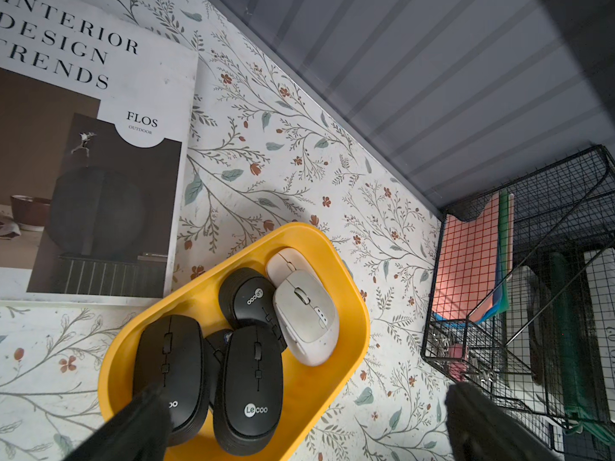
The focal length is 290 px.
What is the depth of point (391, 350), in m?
0.430
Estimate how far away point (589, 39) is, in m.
0.343
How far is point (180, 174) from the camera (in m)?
0.288
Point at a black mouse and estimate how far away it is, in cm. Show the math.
Pixel: (247, 408)
Edge pixels: (218, 385), (282, 394)
Size in pixels = √((282 − 218)² + (394 − 385)²) = 65 px
True size ≈ 5.7 cm
Depth = focal length × true size / size in pixels = 290 × 5.7 / 65 = 25.4 cm
